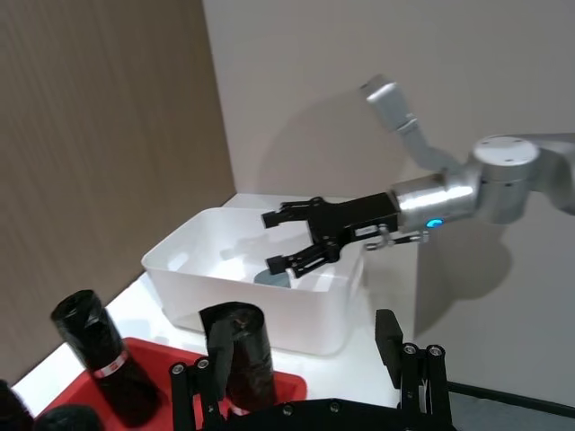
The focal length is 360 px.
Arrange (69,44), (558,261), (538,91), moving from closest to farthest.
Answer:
(69,44)
(538,91)
(558,261)

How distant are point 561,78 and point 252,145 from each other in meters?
0.647

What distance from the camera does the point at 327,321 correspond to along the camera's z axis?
0.425 metres

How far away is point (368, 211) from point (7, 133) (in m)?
0.453

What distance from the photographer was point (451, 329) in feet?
3.144

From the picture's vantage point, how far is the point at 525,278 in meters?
0.833

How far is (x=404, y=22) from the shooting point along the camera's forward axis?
2.225 feet

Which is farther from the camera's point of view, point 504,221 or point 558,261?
point 558,261

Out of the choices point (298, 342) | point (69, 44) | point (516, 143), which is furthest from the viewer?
point (69, 44)

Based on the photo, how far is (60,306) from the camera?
13.54 inches

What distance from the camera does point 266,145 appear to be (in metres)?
0.884

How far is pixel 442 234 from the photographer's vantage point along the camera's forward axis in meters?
0.848

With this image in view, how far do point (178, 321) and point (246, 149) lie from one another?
0.506m

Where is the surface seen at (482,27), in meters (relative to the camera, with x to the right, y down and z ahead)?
(0.355, -0.337, 0.643)

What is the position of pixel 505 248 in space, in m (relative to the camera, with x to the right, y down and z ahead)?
(0.503, 0.086, 0.817)

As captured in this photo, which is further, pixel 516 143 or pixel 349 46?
pixel 349 46

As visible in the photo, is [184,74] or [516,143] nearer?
[516,143]

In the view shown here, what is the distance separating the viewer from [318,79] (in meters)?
0.776

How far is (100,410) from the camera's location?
0.383 meters

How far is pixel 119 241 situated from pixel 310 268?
410 millimetres

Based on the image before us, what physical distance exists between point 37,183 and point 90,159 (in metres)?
0.092

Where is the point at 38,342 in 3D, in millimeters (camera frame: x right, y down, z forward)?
(-351, 184, 491)

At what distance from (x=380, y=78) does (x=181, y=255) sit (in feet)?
1.353
